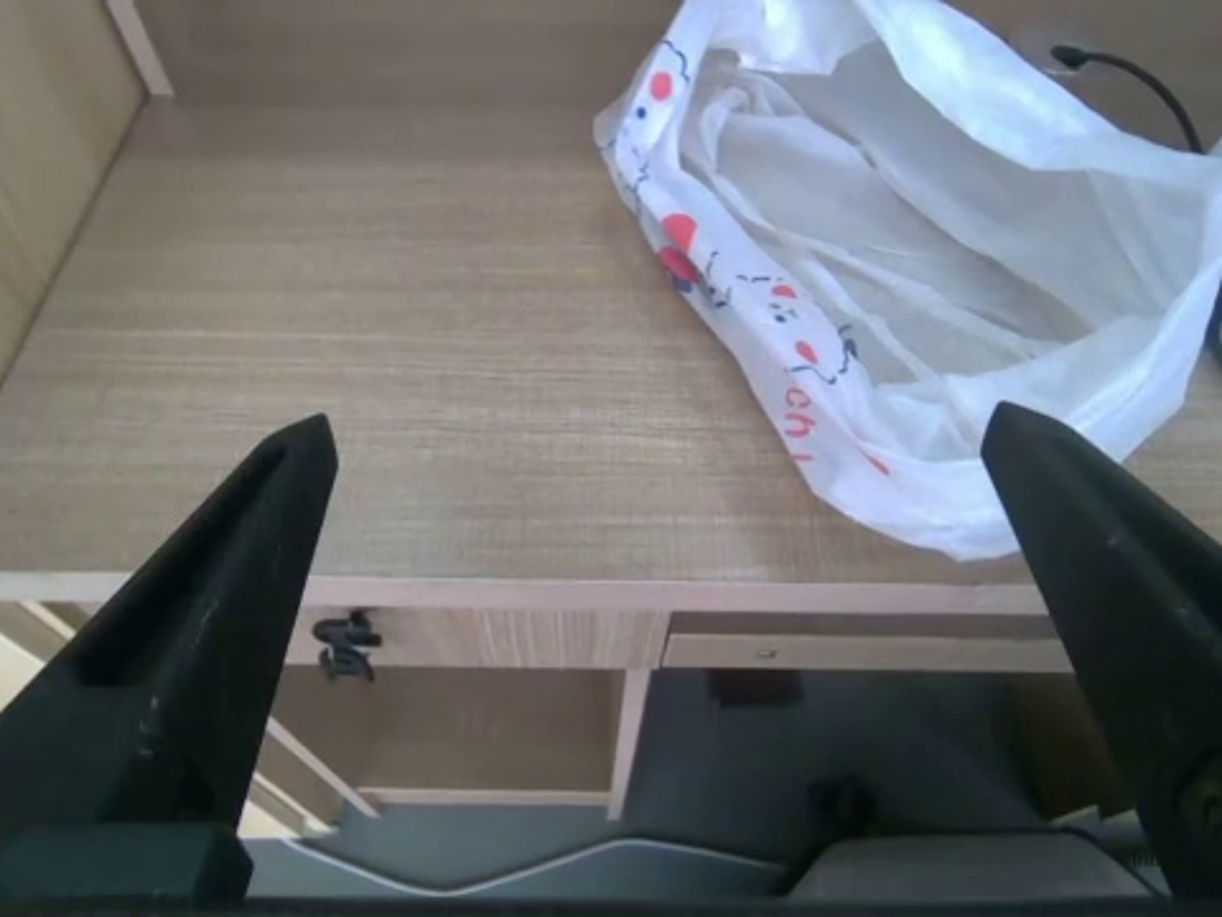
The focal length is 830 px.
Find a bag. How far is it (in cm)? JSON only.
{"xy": [943, 253], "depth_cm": 43.3}
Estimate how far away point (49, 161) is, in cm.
41.8
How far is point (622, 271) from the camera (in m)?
0.43
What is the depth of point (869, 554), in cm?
35.0
